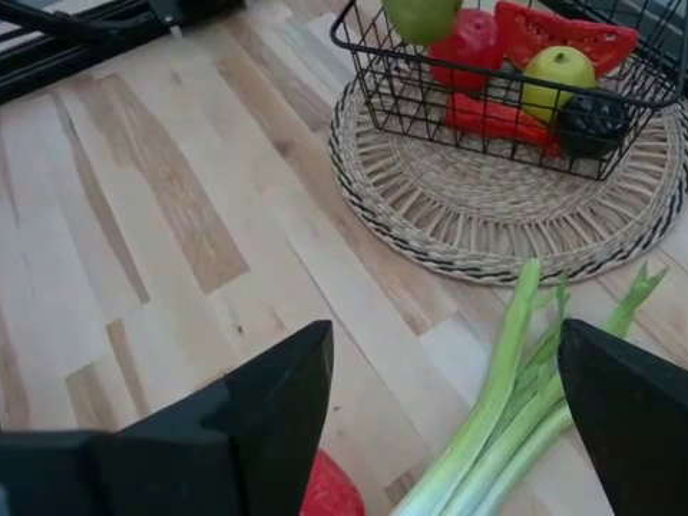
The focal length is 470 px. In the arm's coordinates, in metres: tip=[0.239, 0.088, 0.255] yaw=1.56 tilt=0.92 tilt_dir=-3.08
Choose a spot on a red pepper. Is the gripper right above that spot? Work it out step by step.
Red pepper: pixel (483, 116)
Spot straight below the gripper: (450, 470)
Error right in the picture ~ 0.048 m
Error up in the picture ~ 0.317 m
Picture right, in the arm's axes = (cos(yaw), sin(yaw)) = (cos(1.56), sin(1.56)) = (0.011, 1.000)
Picture up, in the arm's axes = (-sin(yaw), cos(yaw)) = (-1.000, 0.011)
Move = error right * picture right + error up * picture up = 0.048 * (0.011, 1.000) + 0.317 * (-1.000, 0.011) = (-0.316, 0.051) m
Target = tip + move = (0.239, 0.088) + (-0.316, 0.051) = (-0.077, 0.139) m
Distance to move = sqrt((-0.316)**2 + 0.051**2) = 0.320 m
Lined up (within 0.02 m)? 0.320 >= 0.02, so no
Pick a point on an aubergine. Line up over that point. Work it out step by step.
Aubergine: pixel (592, 119)
Spot straight below the gripper: (450, 470)
Error right in the picture ~ 0.139 m
Error up in the picture ~ 0.279 m
Picture right, in the arm's axes = (cos(yaw), sin(yaw)) = (cos(1.56), sin(1.56)) = (0.011, 1.000)
Picture up, in the arm's axes = (-sin(yaw), cos(yaw)) = (-1.000, 0.011)
Move = error right * picture right + error up * picture up = 0.139 * (0.011, 1.000) + 0.279 * (-1.000, 0.011) = (-0.277, 0.142) m
Target = tip + move = (0.239, 0.088) + (-0.277, 0.142) = (-0.038, 0.230) m
Distance to move = sqrt((-0.277)**2 + 0.142**2) = 0.311 m
Lined up before the move (within 0.02 m)? 0.311 >= 0.02, so no
